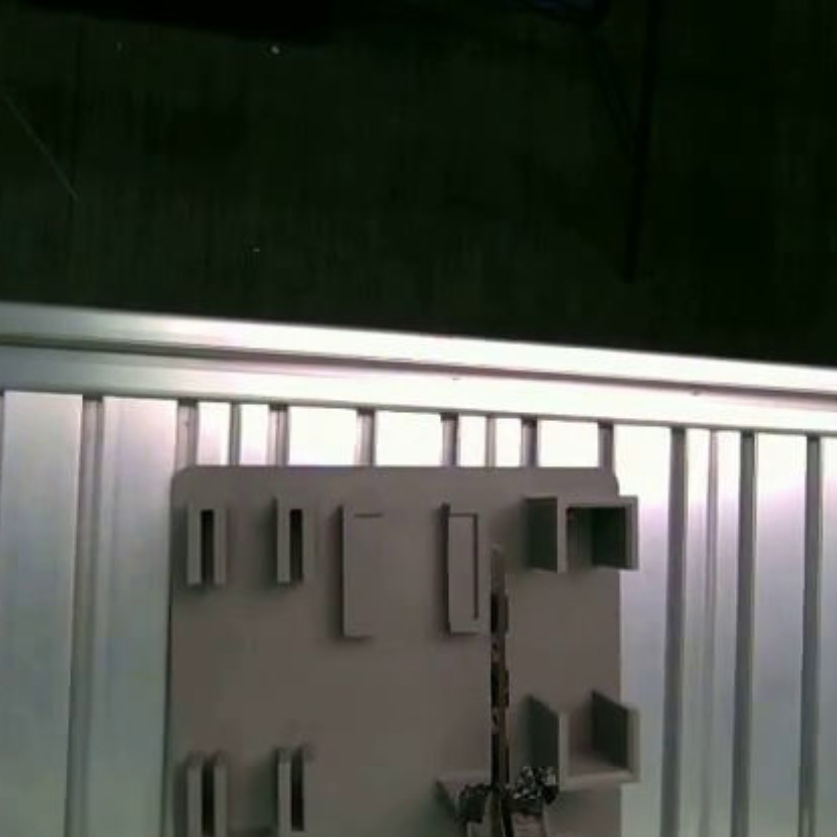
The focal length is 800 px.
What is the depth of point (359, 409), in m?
0.367
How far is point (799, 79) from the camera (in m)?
1.318
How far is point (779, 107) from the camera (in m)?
1.307
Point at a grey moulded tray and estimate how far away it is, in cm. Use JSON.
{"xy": [328, 586], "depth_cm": 35.4}
